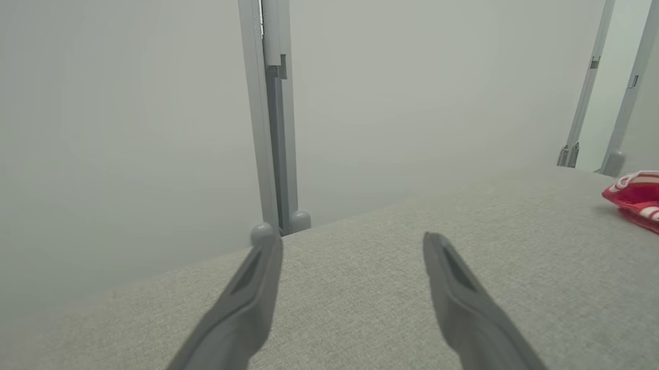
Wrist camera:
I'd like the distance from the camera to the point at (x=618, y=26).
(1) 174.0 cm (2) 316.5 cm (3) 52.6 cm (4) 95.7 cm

(4)

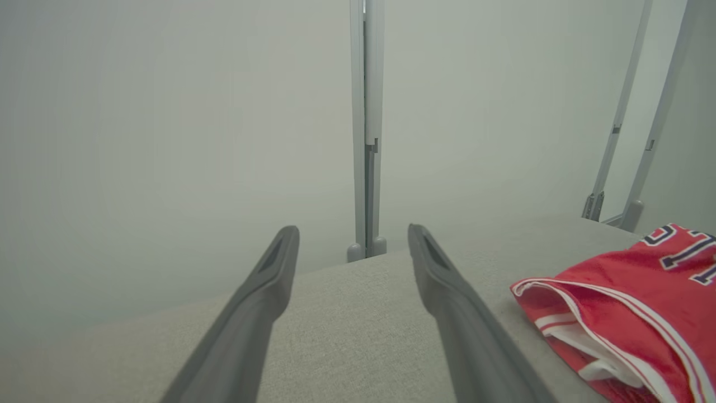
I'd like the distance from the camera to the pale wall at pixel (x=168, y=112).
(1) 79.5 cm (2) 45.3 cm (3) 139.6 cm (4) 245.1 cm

(2)

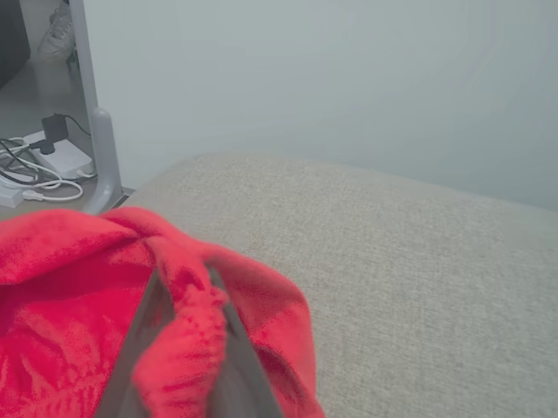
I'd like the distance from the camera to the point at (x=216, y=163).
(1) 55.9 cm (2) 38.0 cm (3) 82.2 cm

(2)

